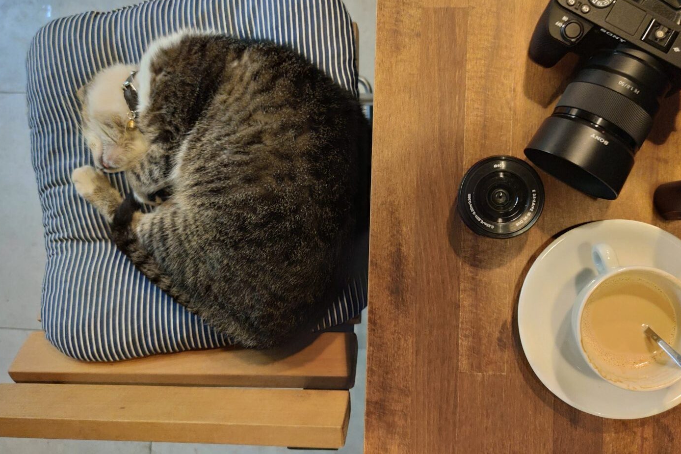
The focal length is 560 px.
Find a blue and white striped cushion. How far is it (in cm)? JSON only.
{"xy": [77, 231], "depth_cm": 64.0}
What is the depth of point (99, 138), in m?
0.662
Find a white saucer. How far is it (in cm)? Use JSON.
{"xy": [562, 294], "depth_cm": 41.5}
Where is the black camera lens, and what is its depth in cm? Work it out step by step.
Position in the image: (601, 121)
Edge pixels: (562, 180), (645, 53)
Apparent span = sqrt((645 - 562)^2 + (180 - 53)^2) = 152 px
True span ≈ 10.3 cm
Depth = focal length * true span / apparent span = 560 * 10.3 / 152 = 37.9 cm
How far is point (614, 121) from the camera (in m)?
0.374
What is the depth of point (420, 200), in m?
0.435
